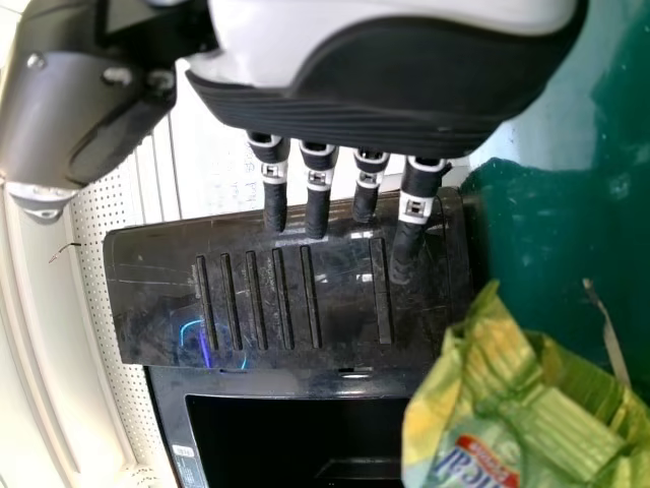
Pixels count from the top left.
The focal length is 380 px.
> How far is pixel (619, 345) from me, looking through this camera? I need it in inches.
3.2 inches.
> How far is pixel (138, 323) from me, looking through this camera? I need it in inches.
10.6 inches.
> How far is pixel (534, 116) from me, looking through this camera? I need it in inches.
5.1 inches.
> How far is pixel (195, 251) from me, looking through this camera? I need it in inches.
10.0 inches.
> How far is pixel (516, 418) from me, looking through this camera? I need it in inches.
2.6 inches.
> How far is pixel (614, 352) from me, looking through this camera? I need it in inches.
3.3 inches.
